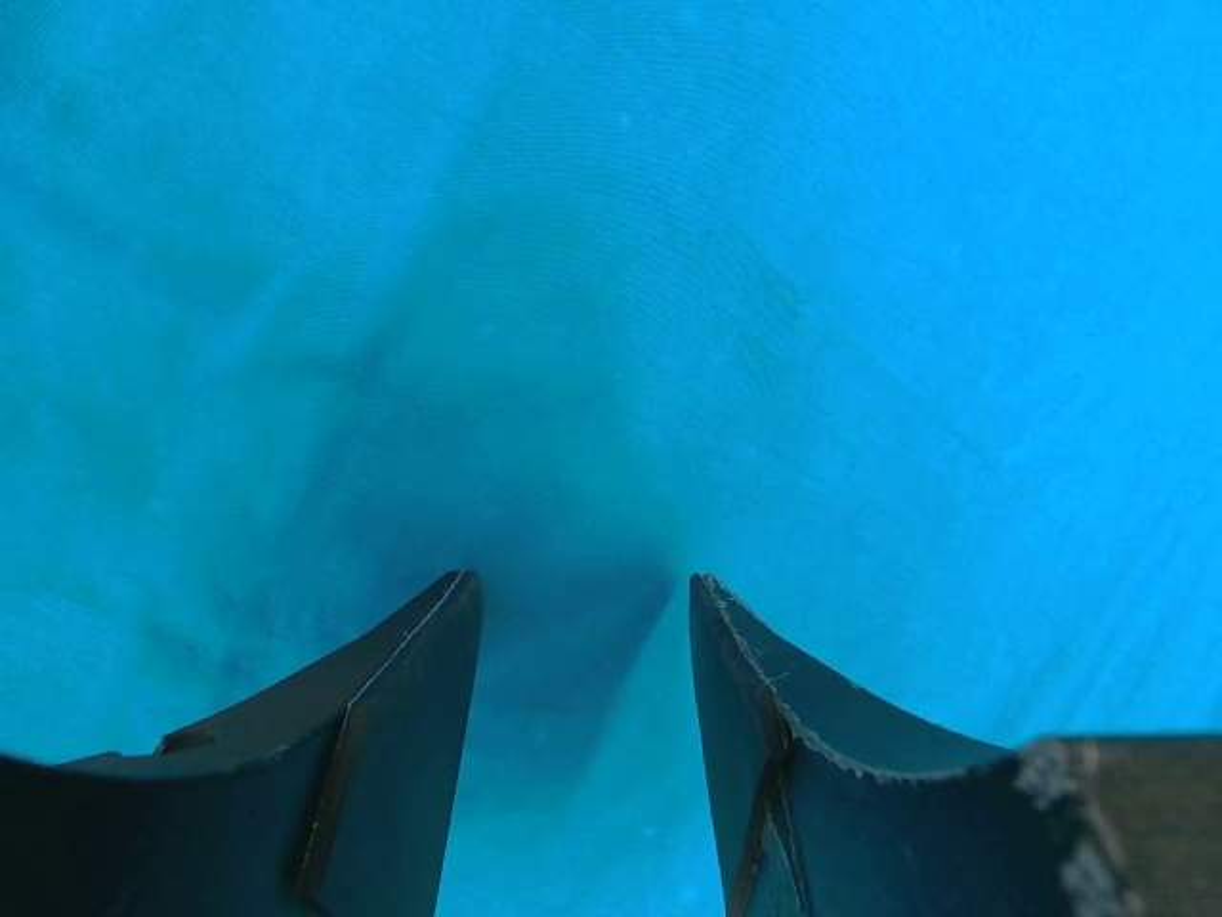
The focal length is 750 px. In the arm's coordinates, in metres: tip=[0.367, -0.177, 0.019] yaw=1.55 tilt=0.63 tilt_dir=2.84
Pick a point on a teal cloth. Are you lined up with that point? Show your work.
Teal cloth: at (816, 304)
Spot straight below the gripper: (575, 571)
Offset right in the image ≈ 0.051 m
Offset up in the image ≈ 0.055 m
Image right, in the arm's axes = (cos(yaw), sin(yaw)) = (cos(1.55), sin(1.55)) = (0.021, 1.000)
Image up, in the arm's axes = (-sin(yaw), cos(yaw)) = (-1.000, 0.021)
Move = offset right × image right + offset up × image up = 0.051 × (0.021, 1.000) + 0.055 × (-1.000, 0.021) = (-0.054, 0.052) m
New position = tip + move = (0.367, -0.177) + (-0.054, 0.052) = (0.313, -0.125) m
Length of the move = √((-0.054)² + 0.052²) = 0.075 m
Lined up (within 0.02 m)? 0.075 ≥ 0.02, so no
